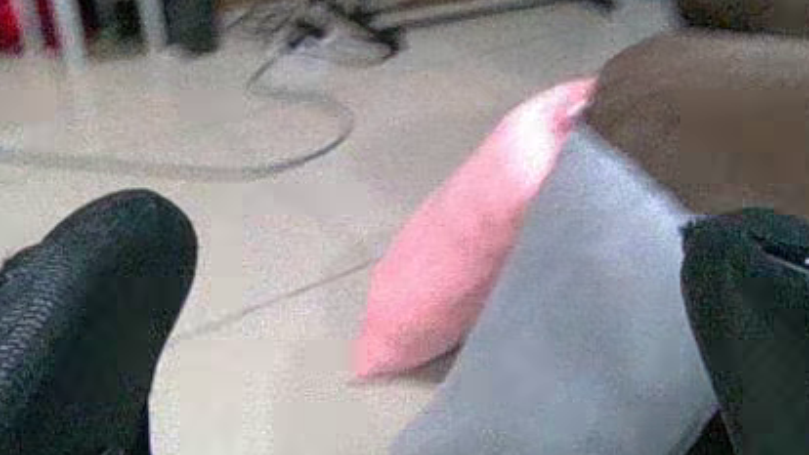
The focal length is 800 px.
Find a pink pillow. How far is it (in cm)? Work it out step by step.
Location: (434, 280)
Edge pixels: (384, 374), (523, 101)
Apparent size = √((523 − 384)² + (374 − 101)²) = 306 px
Real size ≈ 36.5 cm
Depth = focal length × real size ÷ apparent size = 800 × 36.5 ÷ 306 = 95.4 cm
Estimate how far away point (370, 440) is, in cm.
89.5
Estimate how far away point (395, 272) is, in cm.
96.8
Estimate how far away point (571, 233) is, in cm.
61.7
